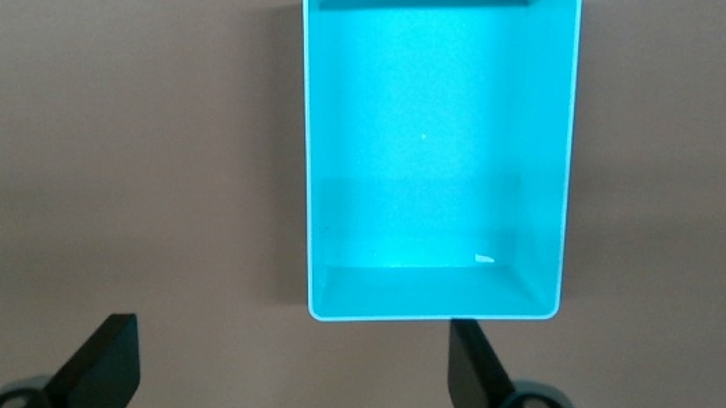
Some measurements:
(1) Tell me whether the teal bin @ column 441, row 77 is left or right of the end effector.
[A] left
[B] right
Solution: [B]
(2) Depth of the teal bin from the viewer?
[A] 25.7 centimetres
[B] 55.8 centimetres
Solution: [B]
